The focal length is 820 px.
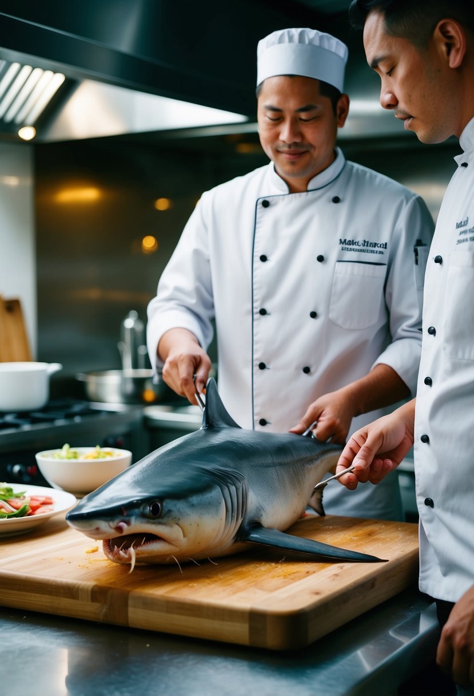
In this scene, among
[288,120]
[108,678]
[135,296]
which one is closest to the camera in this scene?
[108,678]

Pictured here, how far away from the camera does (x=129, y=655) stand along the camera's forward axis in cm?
110

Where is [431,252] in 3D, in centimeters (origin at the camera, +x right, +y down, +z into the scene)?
(34, -17, 145)

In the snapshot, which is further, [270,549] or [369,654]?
[270,549]

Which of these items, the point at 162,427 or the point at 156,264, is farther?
the point at 156,264

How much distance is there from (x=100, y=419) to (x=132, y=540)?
1.73 m

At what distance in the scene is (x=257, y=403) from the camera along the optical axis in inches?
85.6

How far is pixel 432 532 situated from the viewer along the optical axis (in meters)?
1.39

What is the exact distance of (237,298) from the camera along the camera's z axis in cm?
223

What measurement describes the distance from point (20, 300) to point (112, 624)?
238 centimetres

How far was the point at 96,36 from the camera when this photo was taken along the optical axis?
1.94 metres

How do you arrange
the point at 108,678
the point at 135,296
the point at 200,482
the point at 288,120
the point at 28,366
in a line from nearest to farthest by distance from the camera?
the point at 108,678, the point at 200,482, the point at 288,120, the point at 28,366, the point at 135,296

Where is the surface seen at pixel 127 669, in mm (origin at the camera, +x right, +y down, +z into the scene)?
(-140, 411, 1049)

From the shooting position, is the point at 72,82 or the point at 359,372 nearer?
the point at 359,372

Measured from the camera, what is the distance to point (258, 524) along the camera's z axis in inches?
56.4

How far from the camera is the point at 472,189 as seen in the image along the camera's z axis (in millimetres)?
1356

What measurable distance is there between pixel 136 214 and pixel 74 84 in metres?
0.85

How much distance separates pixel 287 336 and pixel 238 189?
468mm

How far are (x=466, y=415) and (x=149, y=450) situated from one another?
205 cm

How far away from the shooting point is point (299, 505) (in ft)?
5.26

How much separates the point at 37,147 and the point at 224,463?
2.40 m

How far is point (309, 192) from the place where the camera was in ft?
7.29

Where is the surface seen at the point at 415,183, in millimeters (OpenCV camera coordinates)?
(741, -682, 3404)
